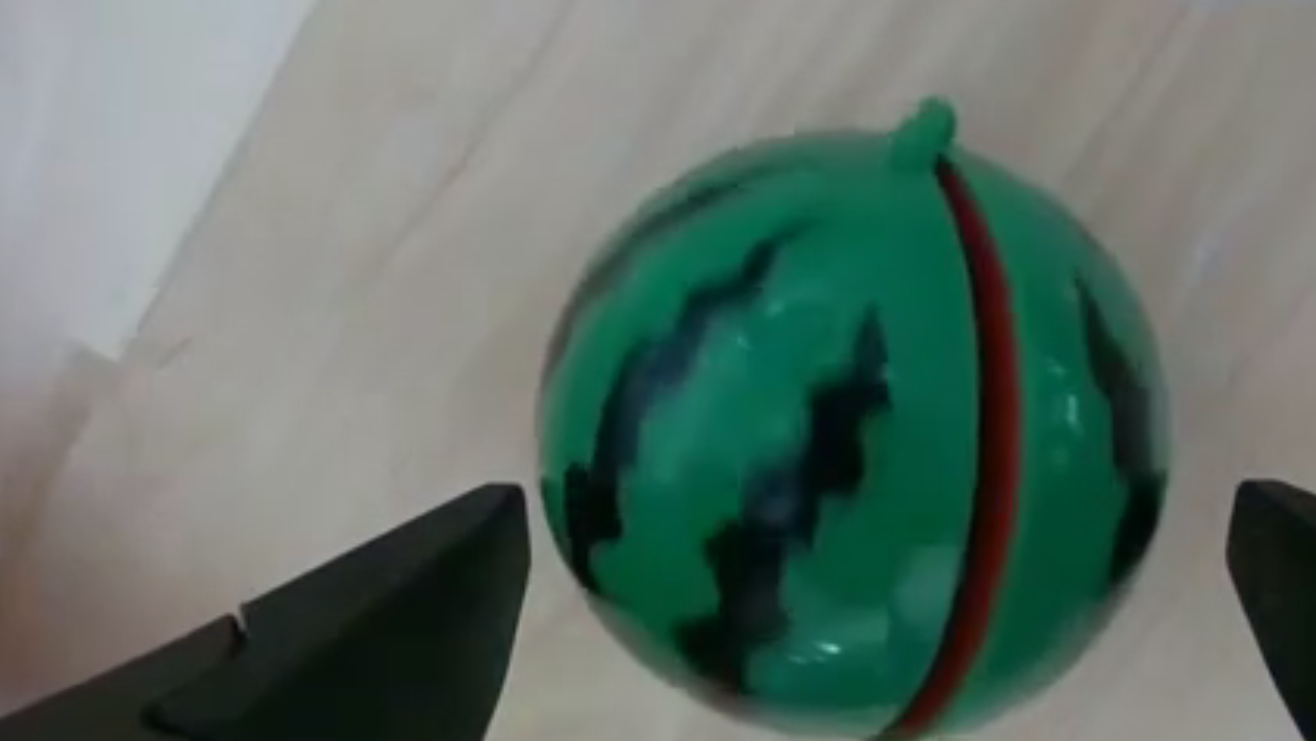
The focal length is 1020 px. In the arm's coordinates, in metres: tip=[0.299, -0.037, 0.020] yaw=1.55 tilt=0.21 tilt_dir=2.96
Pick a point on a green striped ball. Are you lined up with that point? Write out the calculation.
Green striped ball: pixel (851, 426)
Going straight down, the gripper lands at: (889, 537)
Offset right in the picture: about -0.006 m
Offset up in the picture: about 0.017 m
Picture right, in the arm's axes = (cos(yaw), sin(yaw)) = (cos(1.55), sin(1.55)) = (0.021, 1.000)
Picture up, in the arm's axes = (-sin(yaw), cos(yaw)) = (-1.000, 0.021)
Move = offset right * picture right + offset up * picture up = -0.006 * (0.021, 1.000) + 0.017 * (-1.000, 0.021) = (-0.017, -0.006) m
Target = tip + move = (0.299, -0.037) + (-0.017, -0.006) = (0.282, -0.043) m
Distance to move = sqrt((-0.017)^2 + (-0.006)^2) = 0.018 m
Lined up (within 0.02 m)? 0.018 < 0.02, so yes
